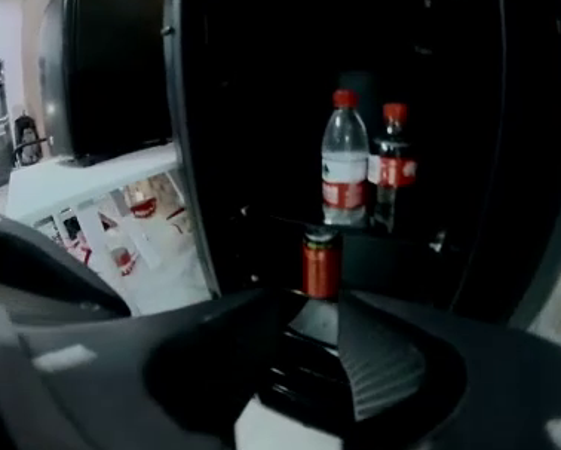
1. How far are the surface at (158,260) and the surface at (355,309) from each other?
around 51.3 cm
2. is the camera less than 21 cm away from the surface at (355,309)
yes
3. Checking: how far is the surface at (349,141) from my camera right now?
around 25.2 cm
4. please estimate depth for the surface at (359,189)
around 27.3 cm
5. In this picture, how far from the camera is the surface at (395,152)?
around 22.0 cm
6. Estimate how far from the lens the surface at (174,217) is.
around 78.1 cm
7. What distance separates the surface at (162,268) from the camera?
around 51.1 cm
